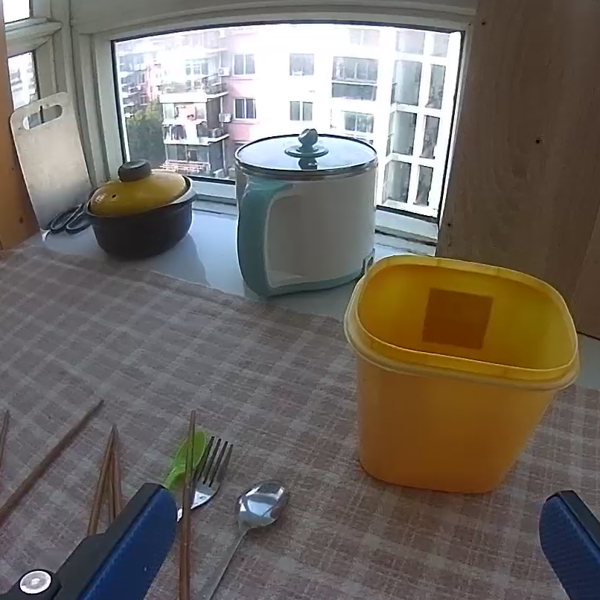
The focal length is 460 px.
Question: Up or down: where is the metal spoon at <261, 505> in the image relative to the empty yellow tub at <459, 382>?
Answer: down

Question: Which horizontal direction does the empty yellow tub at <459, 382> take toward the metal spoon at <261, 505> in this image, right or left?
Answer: left

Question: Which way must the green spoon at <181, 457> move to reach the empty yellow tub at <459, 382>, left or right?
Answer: right

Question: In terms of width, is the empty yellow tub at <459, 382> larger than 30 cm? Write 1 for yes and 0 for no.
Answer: 0

